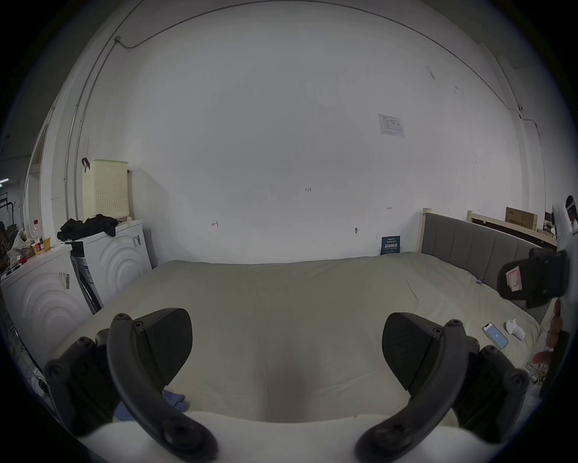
- In this picture, how far from the camera is the spot at pixel (377, 363) in m?
= 0.338
- I want the one farther from the camera, the spot at pixel (280, 344) or the spot at pixel (301, 254).
= spot at pixel (301, 254)
- Which is closer to the camera if you compare the spot at pixel (319, 372) and the spot at pixel (369, 148)?
= spot at pixel (319, 372)
- For the log: distance between the spot at pixel (301, 254) and the spot at pixel (369, 148) in m?
= 0.882
- Where along the depth axis is the spot at pixel (255, 92), counting from the camera in m?
= 0.899
- If you stretched a string from the spot at pixel (280, 344) straight to the spot at pixel (255, 92), how long would it be in m?
= 1.385
- Find the depth of the spot at pixel (321, 208). (in m)
= 1.091
